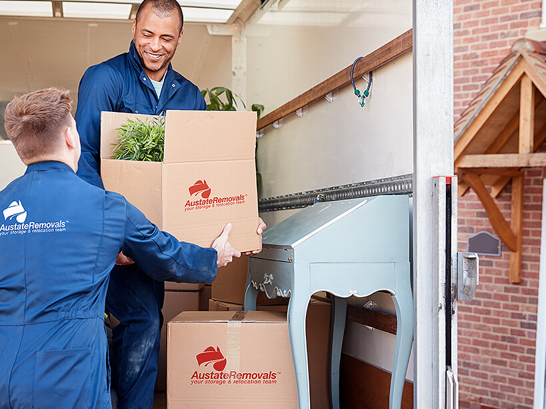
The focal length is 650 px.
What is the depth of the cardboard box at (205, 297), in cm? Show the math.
Edges: (205, 284), (204, 311)
Actual span ≈ 15.9 cm
Span in pixels = √((205 − 204)² + (311 − 284)²) = 27 px
Depth = focal length × actual span ÷ span in pixels = 650 × 15.9 ÷ 27 = 382.8 cm
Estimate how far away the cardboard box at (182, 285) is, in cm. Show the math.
Edges: (164, 284), (204, 286)
Actual span ≈ 24.0 cm
Span in pixels = √((204 − 164)² + (286 − 284)²) = 40 px
Depth = focal length × actual span ÷ span in pixels = 650 × 24.0 ÷ 40 = 390.0 cm
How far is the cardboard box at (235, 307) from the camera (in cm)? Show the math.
Edges: (208, 304), (287, 308)
Actual span ≈ 39.7 cm
Span in pixels = √((287 − 208)² + (308 − 304)²) = 79 px
Depth = focal length × actual span ÷ span in pixels = 650 × 39.7 ÷ 79 = 326.6 cm
